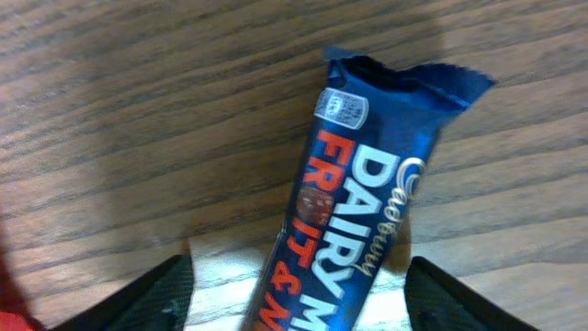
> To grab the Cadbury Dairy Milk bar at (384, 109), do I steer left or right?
Right.
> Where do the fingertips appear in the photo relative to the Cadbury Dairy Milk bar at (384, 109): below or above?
Below.
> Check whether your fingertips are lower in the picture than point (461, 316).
No.
